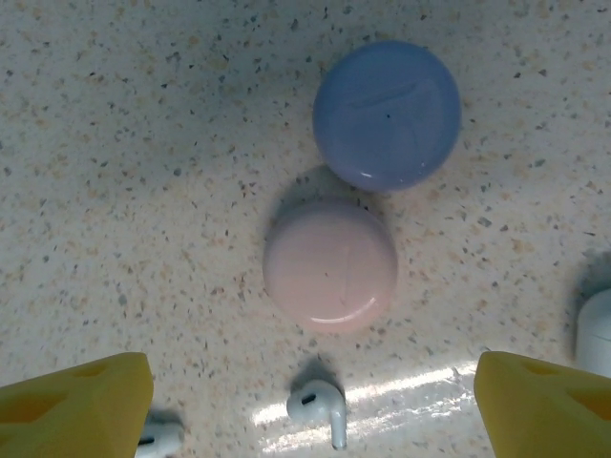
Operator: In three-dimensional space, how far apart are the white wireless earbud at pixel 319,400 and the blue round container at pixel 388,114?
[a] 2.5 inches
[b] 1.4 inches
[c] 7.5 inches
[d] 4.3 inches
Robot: [d]
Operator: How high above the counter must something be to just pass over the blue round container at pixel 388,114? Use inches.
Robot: 0.8 inches
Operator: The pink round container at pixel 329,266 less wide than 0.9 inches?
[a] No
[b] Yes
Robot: [a]
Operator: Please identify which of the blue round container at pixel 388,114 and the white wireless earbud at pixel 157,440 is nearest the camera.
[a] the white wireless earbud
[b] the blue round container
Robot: [b]
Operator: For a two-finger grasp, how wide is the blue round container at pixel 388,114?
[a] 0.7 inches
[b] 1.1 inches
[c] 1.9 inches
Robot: [c]
